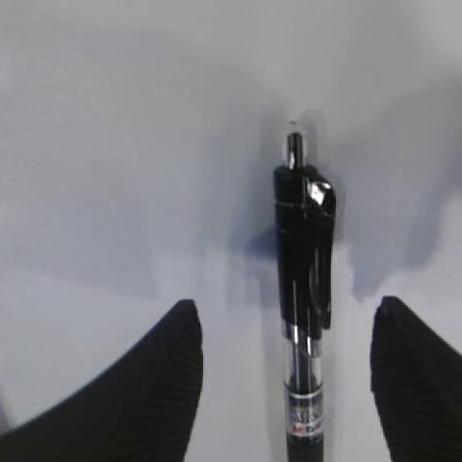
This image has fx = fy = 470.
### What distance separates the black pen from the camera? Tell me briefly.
Roughly 12.6 centimeters.

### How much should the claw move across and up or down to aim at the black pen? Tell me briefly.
Just 0.6 centimeters to the right and 0.3 centimeters up.

